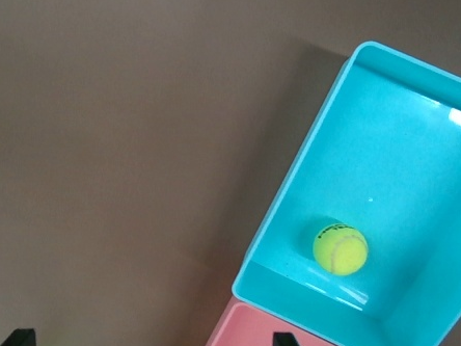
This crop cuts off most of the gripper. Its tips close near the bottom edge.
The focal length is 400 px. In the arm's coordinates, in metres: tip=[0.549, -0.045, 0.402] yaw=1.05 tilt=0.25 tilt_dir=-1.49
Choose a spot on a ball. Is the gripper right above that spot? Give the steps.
Ball: pixel (339, 249)
Where the gripper would land: (234, 163)
Error right in the picture ≈ 0.134 m
Error up in the picture ≈ -0.094 m
Picture right, in the arm's axes = (cos(yaw), sin(yaw)) = (cos(1.05), sin(1.05)) = (0.498, 0.867)
Picture up, in the arm's axes = (-sin(yaw), cos(yaw)) = (-0.867, 0.498)
Move = error right * picture right + error up * picture up = 0.134 * (0.498, 0.867) + (-0.094) * (-0.867, 0.498) = (0.148, 0.069) m
Target = tip + move = (0.549, -0.045) + (0.148, 0.069) = (0.697, 0.024) m
Length of the move = sqrt(0.148^2 + 0.069^2) = 0.163 m
Lined up (within 0.02 m)? 0.163 >= 0.02, so no
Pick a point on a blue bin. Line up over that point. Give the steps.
Blue bin: pixel (287, 224)
Where the gripper would land: (234, 163)
Error right in the picture ≈ 0.074 m
Error up in the picture ≈ -0.085 m
Picture right, in the arm's axes = (cos(yaw), sin(yaw)) = (cos(1.05), sin(1.05)) = (0.498, 0.867)
Picture up, in the arm's axes = (-sin(yaw), cos(yaw)) = (-0.867, 0.498)
Move = error right * picture right + error up * picture up = 0.074 * (0.498, 0.867) + (-0.085) * (-0.867, 0.498) = (0.111, 0.022) m
Target = tip + move = (0.549, -0.045) + (0.111, 0.022) = (0.660, -0.023) m
Length of the move = sqrt(0.111^2 + 0.022^2) = 0.113 m
Lined up before the move (within 0.02 m)? 0.113 >= 0.02, so no
